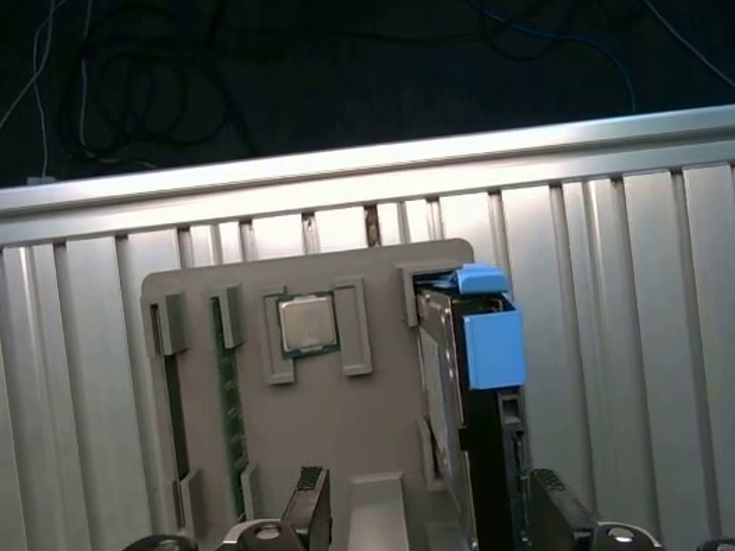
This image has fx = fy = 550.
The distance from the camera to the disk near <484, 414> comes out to 0.194 meters.
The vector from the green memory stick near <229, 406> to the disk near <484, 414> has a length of 0.181 meters.
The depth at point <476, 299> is 0.195 meters.
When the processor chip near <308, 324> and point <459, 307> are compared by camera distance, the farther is the processor chip near <308, 324>.
